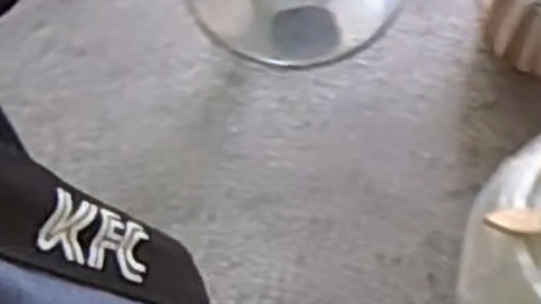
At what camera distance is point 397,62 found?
1.572 meters

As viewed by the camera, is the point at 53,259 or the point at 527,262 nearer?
the point at 53,259

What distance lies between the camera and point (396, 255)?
1.453 meters

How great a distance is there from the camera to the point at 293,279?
1.449 metres

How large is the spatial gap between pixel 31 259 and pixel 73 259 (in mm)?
15

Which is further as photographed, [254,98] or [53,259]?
[254,98]

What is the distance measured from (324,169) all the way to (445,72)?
25.6 centimetres

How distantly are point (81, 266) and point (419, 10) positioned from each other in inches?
53.73

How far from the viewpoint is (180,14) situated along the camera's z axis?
1.635 meters

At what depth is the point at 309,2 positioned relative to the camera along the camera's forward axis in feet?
5.047

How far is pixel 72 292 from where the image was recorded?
295 mm

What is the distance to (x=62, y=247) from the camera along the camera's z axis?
0.966 feet

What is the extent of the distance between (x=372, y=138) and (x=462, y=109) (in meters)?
0.150

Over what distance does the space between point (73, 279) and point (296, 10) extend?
124.8 centimetres

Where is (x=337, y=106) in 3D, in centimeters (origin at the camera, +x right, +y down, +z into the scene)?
(10.5, -7.2, 155.4)

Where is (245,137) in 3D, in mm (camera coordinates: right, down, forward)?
(-38, -23, 1547)

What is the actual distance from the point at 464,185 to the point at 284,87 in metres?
0.327

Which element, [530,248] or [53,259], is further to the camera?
[530,248]

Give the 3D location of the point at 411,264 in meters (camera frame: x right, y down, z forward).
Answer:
(0.208, 0.166, 1.444)

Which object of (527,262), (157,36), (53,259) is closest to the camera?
(53,259)

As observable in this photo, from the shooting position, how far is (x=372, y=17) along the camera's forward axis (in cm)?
163.8

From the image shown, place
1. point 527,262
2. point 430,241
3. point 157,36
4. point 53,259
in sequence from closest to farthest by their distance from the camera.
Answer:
1. point 53,259
2. point 527,262
3. point 430,241
4. point 157,36

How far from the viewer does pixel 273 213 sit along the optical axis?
1.488 m
